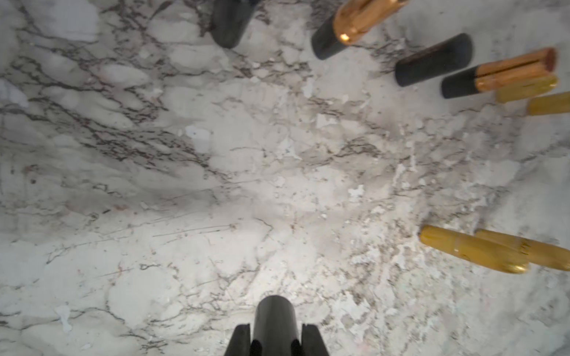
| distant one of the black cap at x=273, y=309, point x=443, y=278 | Point x=443, y=278. |
